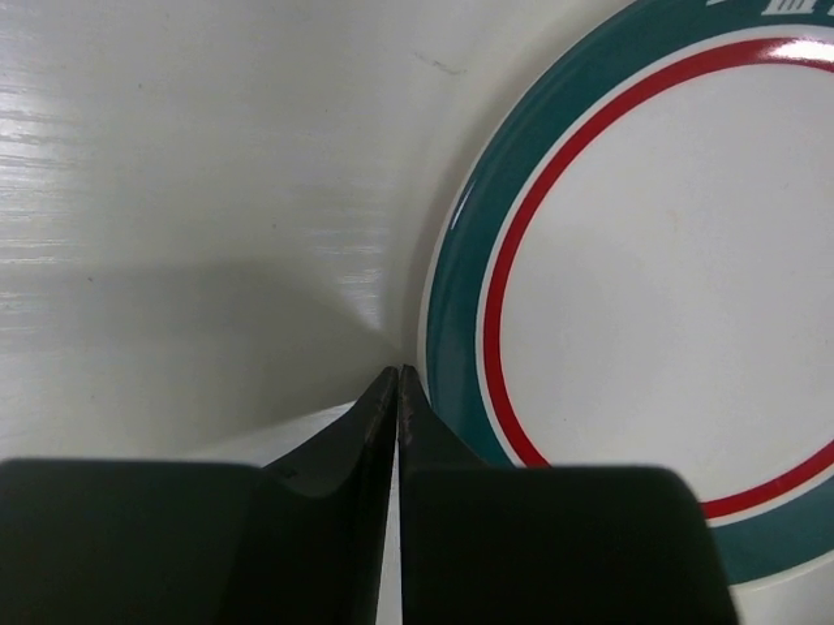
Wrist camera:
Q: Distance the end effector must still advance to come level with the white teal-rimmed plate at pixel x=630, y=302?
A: About 2.3 cm along the axis.
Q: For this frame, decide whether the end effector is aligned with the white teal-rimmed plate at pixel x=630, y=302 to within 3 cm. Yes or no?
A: no
